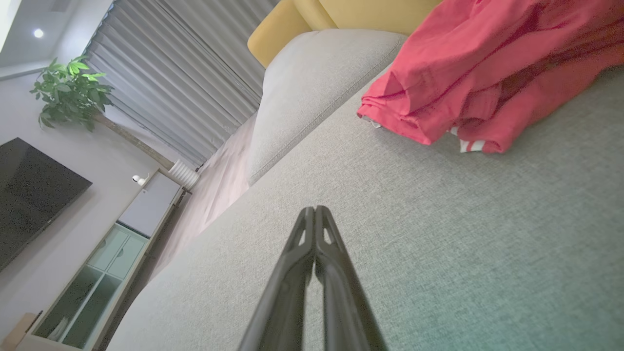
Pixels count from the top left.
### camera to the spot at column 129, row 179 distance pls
278.9 centimetres

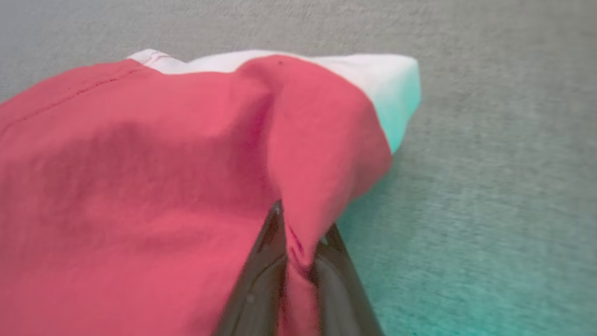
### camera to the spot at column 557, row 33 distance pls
11.2 centimetres

